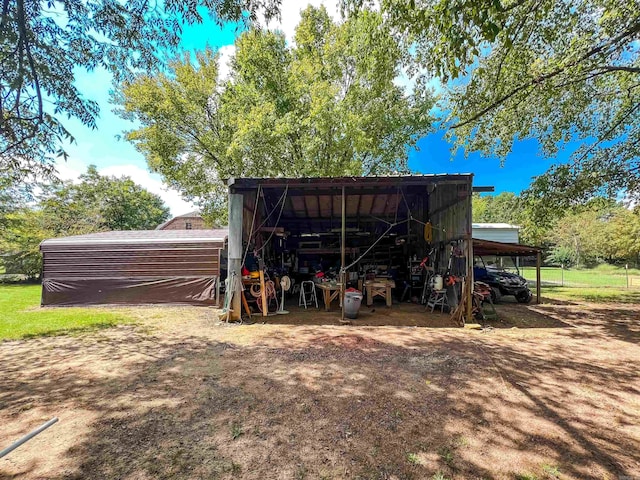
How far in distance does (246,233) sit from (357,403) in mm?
5650

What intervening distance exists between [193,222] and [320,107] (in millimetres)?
17305

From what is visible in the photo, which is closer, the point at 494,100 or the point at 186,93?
the point at 494,100

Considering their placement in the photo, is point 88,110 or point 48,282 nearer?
point 88,110

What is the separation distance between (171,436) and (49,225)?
21.8 metres

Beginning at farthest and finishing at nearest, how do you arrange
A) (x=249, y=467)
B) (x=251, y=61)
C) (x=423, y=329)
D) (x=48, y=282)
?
(x=251, y=61) → (x=48, y=282) → (x=423, y=329) → (x=249, y=467)

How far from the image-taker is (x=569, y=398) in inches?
119

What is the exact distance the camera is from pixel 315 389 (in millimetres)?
3246

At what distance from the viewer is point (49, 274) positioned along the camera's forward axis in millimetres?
9156

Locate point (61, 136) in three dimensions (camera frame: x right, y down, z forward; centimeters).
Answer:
(-322, -129, 378)

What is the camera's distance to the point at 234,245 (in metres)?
6.83

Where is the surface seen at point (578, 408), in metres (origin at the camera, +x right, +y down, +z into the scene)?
(2.39, 1.56, 2.81)

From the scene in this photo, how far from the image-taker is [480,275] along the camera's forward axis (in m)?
10.3

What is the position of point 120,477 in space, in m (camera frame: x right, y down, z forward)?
(-1.25, 1.49, 1.91)

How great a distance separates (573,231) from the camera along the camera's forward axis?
32.8 meters

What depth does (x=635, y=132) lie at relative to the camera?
811 centimetres

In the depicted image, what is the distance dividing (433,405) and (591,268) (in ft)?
133

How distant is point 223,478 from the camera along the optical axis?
6.26 feet

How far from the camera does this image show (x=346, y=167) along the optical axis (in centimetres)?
1225

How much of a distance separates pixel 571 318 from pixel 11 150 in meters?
10.8

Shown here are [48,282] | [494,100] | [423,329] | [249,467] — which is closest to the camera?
[249,467]

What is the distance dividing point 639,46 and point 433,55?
18.8 ft

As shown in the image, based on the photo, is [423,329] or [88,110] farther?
[423,329]
